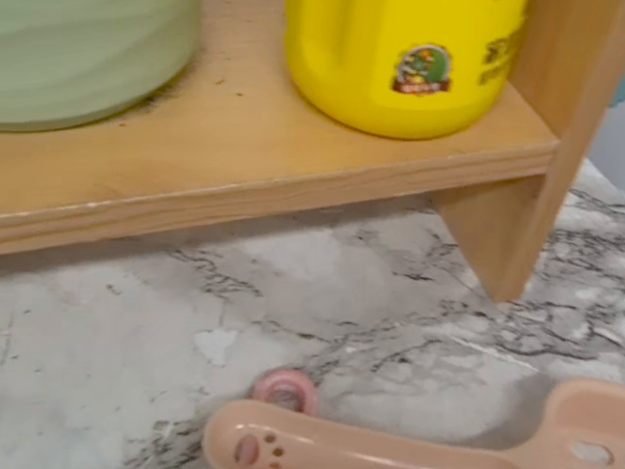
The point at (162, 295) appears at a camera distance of 0.245 meters.
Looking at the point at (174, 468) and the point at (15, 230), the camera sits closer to the point at (15, 230).
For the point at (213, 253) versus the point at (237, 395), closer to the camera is the point at (237, 395).
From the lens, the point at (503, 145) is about 0.204 meters away.
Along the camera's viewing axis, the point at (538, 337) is 0.251 meters out.
